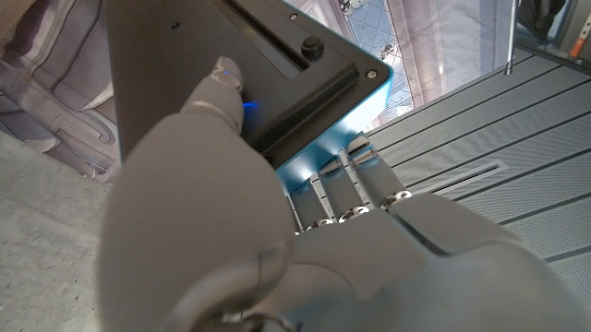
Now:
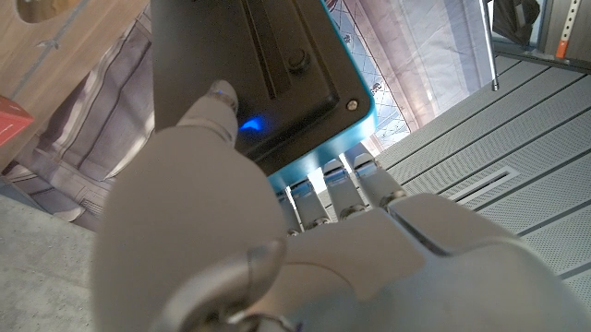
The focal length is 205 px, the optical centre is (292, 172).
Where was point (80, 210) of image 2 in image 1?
[55, 141]
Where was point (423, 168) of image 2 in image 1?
[413, 154]
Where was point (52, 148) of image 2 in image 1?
[20, 62]
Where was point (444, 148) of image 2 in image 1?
[441, 135]
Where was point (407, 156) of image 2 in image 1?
[403, 139]
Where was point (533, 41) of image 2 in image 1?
[551, 35]
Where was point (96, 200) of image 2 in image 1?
[73, 132]
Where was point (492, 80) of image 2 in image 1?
[507, 63]
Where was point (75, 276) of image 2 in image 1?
[50, 210]
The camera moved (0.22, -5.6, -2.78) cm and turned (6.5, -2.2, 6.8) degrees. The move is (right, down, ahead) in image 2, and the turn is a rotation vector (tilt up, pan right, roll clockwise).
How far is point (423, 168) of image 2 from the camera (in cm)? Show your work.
Same point in image 1: (413, 154)
Lens distortion: small
With the camera's turn undone = (413, 154) rotated by (-6.5, 2.2, -6.8) degrees = (421, 162)
Shift in y = 162 − 168 = -6 px, too small to triangulate
Depth by eye ≈ 178.1 cm
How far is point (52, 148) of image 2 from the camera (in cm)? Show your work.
Same point in image 1: (20, 62)
Lens distortion: small, but non-square pixels can throw off triangulation
Depth by eye ≈ 71.5 cm
